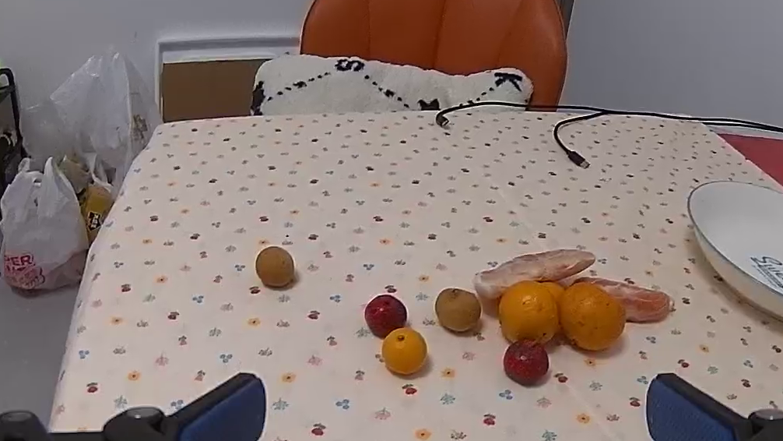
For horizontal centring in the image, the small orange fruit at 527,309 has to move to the left.
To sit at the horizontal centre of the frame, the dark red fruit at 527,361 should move left.
